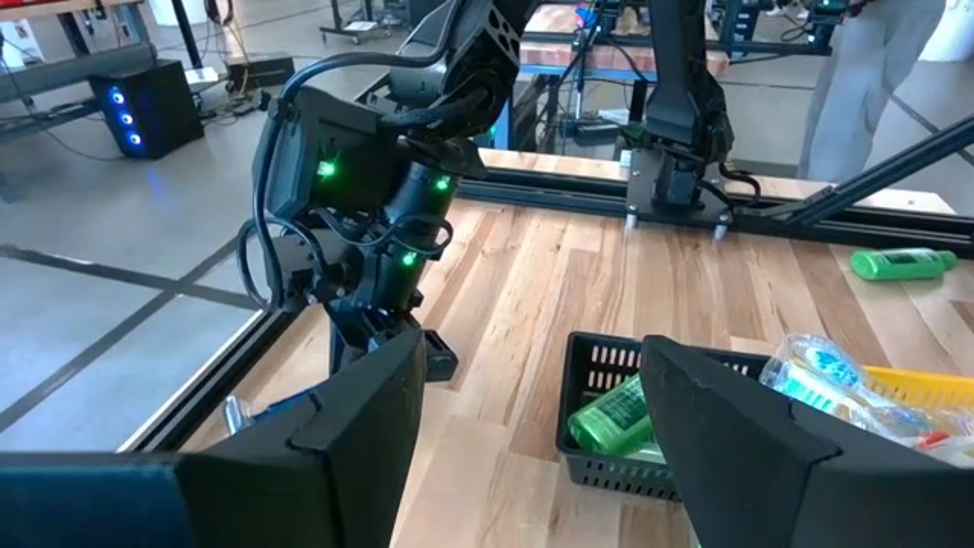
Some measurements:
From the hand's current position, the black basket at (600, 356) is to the right.
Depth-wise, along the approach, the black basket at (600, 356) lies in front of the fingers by 0.25 meters.
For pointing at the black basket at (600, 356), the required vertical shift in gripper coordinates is down.
